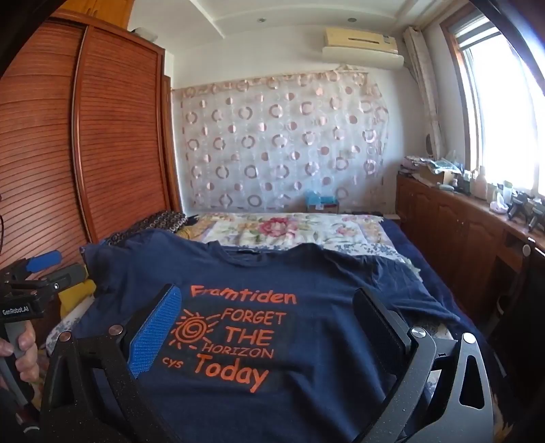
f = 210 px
Prompt: Is the separation between the T-shirt near [307, 273] and the camera under 12 inches?
Response: no

